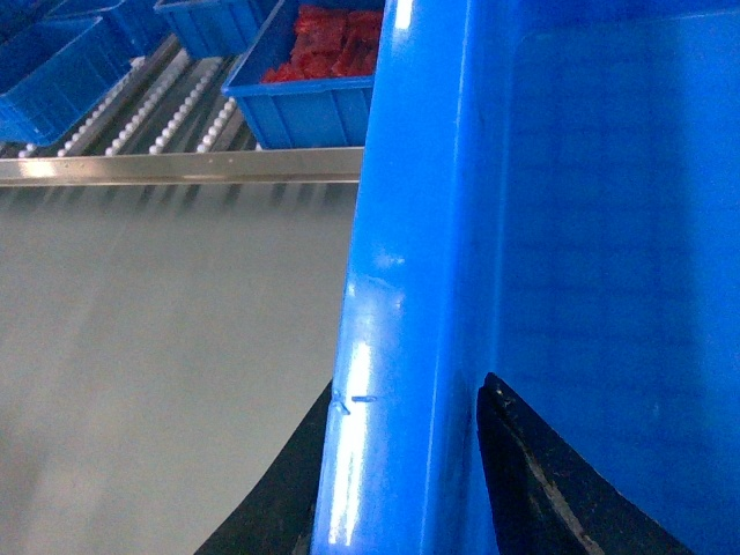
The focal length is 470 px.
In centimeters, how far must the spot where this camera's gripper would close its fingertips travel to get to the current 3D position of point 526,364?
12.3

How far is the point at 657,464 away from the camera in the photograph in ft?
0.608

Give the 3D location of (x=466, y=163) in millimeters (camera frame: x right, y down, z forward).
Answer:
(14, -20, 75)

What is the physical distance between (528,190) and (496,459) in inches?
7.07

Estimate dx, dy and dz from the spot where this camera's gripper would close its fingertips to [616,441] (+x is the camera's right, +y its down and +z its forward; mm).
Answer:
(89, 41, 92)

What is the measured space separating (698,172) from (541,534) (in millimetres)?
209

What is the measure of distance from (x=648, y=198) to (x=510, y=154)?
6.7cm

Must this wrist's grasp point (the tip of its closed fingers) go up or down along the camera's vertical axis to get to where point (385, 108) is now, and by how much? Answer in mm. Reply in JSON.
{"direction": "up", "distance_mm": 53}

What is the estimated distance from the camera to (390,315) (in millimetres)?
70

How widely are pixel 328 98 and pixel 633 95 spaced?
83.0 centimetres

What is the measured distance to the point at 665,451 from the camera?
7.32 inches

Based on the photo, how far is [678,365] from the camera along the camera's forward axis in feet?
0.637

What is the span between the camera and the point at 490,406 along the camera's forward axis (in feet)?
0.262

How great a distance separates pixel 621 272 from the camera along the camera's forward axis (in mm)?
211

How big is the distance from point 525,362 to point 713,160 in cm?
12.8

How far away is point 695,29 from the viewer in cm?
23.6

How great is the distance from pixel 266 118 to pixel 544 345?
0.977 meters

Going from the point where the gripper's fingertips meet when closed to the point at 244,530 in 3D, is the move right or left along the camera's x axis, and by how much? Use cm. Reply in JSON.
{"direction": "left", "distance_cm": 2.6}

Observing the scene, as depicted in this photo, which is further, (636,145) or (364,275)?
(636,145)

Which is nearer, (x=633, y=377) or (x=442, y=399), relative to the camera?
(x=442, y=399)

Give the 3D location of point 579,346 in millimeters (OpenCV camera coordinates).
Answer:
(88, 26, 207)

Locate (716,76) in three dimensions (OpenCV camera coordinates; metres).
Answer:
(0.162, -0.102, 0.225)

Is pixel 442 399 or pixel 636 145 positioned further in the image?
pixel 636 145

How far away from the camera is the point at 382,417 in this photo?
2.60 inches

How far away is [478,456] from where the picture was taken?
94mm
